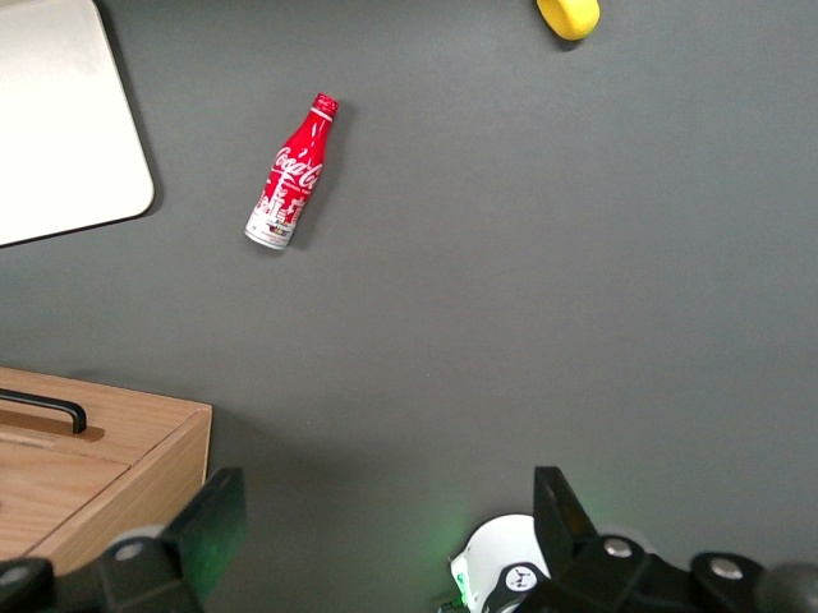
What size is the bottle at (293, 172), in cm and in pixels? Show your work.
Real size ≈ 19.0 cm
Edge pixels: (262, 243), (328, 98)
Size in pixels = √((328 - 262)² + (243 - 98)²) = 159 px
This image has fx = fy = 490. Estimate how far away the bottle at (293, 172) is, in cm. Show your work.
Distance from the camera = focal length × real size / size in pixels = 490 × 19.0 / 159 = 58.6 cm
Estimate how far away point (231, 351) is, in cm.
66.2
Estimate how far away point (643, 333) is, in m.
0.66
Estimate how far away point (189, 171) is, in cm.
61.8
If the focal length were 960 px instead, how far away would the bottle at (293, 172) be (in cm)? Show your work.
Distance from the camera = focal length × real size / size in pixels = 960 × 19.0 / 159 = 114.7 cm
